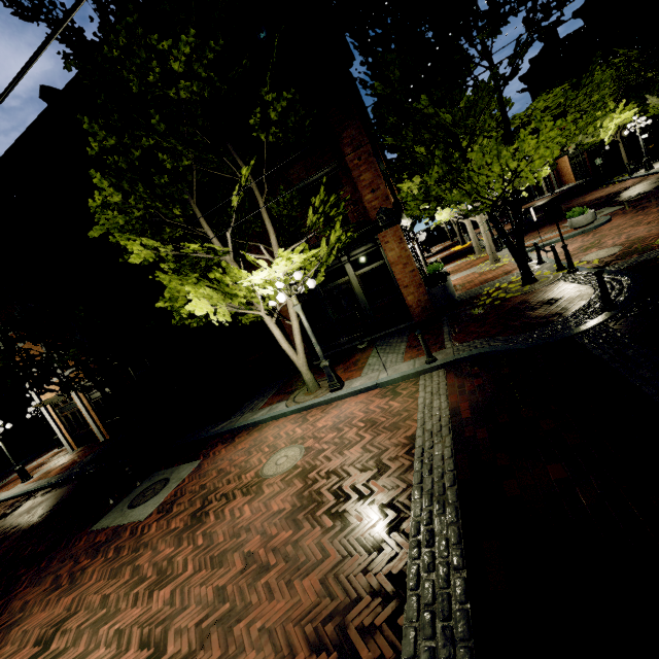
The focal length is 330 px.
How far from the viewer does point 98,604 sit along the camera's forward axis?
207 inches

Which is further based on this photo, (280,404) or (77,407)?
(77,407)

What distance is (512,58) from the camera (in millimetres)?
8531

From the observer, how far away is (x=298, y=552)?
14.5ft

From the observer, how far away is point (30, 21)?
648 cm

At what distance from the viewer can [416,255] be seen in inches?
648

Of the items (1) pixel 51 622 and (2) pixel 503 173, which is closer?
(1) pixel 51 622

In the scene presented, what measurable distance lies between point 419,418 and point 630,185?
24.9 m

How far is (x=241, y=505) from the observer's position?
6.12m

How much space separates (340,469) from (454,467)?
6.70 ft

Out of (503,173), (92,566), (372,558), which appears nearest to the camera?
(372,558)

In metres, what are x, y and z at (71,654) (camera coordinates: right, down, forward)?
(-3.53, 4.44, 4.50)

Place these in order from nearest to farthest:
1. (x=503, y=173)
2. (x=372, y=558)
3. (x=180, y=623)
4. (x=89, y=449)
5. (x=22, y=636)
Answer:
(x=372, y=558), (x=180, y=623), (x=22, y=636), (x=503, y=173), (x=89, y=449)

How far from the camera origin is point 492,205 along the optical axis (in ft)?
32.4

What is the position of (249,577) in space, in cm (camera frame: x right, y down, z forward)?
(-106, 329, 438)

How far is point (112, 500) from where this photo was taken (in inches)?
366

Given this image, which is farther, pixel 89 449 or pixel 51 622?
pixel 89 449

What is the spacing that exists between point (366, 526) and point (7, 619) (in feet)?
23.4

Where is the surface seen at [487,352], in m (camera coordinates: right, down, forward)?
(3.49, 0.51, 7.27)

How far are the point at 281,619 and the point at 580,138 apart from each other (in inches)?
481

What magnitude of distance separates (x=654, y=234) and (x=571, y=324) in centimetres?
646

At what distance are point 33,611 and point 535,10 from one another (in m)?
17.0

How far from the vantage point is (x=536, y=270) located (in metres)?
11.6
